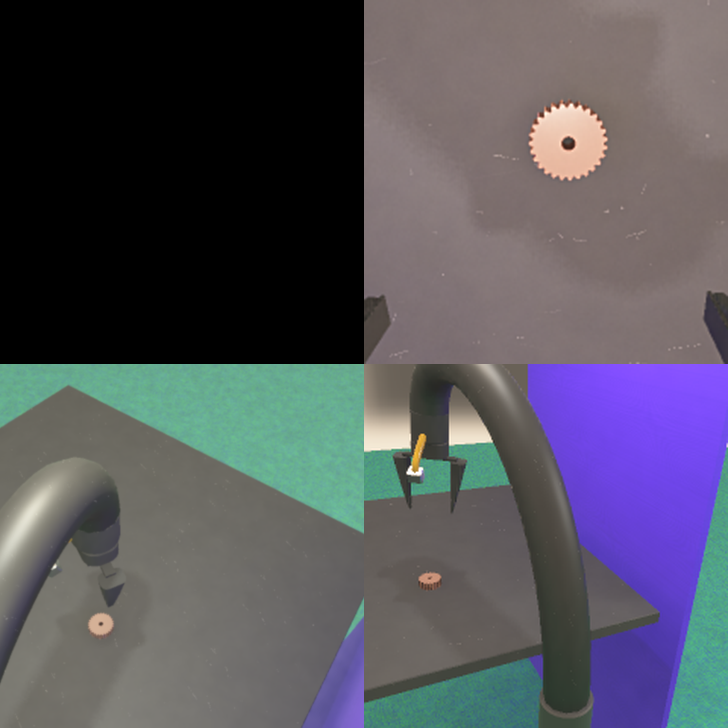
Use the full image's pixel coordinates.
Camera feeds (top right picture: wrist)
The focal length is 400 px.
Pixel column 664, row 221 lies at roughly 31.2 centimetres from the camera.
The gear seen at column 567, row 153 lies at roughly 27.4 centimetres from the camera.
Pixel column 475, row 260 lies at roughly 32.3 centimetres from the camera.
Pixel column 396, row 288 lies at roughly 33.1 centimetres from the camera.
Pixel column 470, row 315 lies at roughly 34.1 centimetres from the camera.
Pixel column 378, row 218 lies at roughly 31.0 centimetres from the camera.
